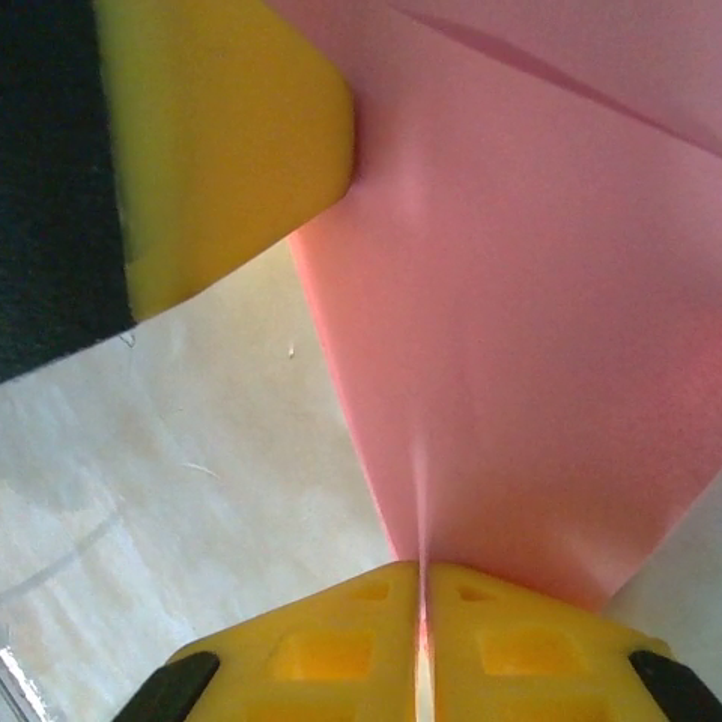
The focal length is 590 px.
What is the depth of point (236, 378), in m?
0.108
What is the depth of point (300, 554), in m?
0.110
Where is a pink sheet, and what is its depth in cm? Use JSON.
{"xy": [566, 301], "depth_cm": 7.1}
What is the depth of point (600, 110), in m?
0.065
